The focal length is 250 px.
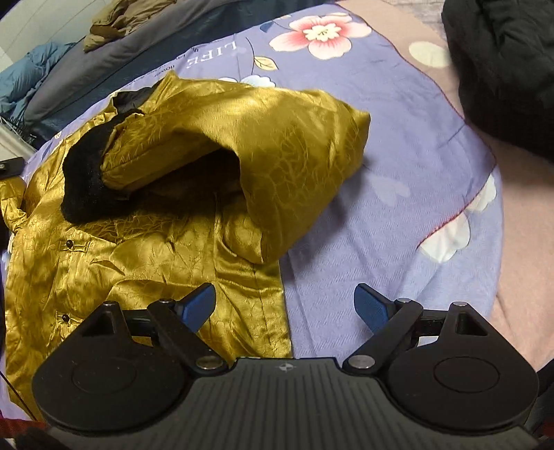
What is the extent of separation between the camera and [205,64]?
0.37 m

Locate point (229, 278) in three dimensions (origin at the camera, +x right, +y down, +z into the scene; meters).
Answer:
(-0.044, 0.042, 0.200)

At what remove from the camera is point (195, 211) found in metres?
0.22

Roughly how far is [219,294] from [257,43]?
40.4cm

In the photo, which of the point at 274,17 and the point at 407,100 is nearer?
the point at 407,100

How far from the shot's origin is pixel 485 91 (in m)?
0.19

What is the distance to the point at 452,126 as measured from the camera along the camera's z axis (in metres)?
0.23

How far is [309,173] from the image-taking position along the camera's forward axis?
16.9cm

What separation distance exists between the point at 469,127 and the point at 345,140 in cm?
19.0

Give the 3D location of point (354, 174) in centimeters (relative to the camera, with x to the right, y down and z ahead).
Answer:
(6.6, -4.9, 24.0)

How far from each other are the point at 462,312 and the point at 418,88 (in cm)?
29.5

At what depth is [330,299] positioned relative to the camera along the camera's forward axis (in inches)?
7.95

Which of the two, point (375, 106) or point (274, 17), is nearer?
point (375, 106)

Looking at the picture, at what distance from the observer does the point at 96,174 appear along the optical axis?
7.73 inches

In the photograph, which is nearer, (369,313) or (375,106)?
(369,313)

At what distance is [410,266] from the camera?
0.645 feet

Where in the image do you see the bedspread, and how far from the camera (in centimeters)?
(381, 207), 22.3 centimeters

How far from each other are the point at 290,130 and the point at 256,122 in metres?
0.02
